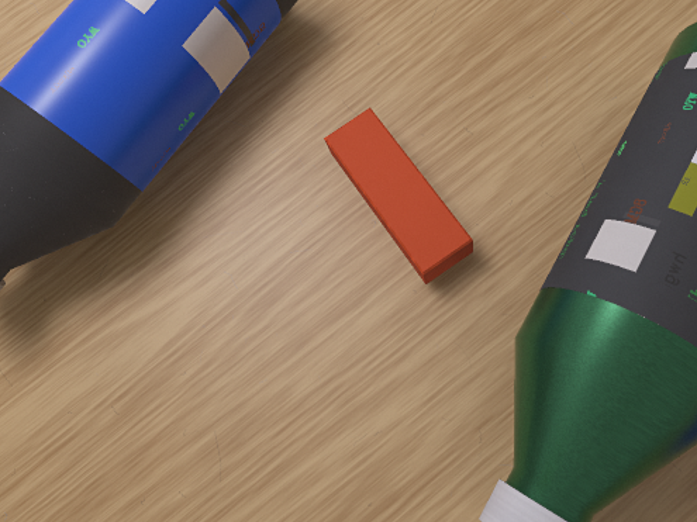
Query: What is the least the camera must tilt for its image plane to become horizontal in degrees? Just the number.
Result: 18
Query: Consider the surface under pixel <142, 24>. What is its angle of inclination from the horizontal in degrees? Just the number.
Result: 27
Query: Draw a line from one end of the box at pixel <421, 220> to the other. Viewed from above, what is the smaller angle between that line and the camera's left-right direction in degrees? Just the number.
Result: 57
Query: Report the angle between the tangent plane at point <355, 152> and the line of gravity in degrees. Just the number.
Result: 90
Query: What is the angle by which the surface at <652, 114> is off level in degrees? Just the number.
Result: 56
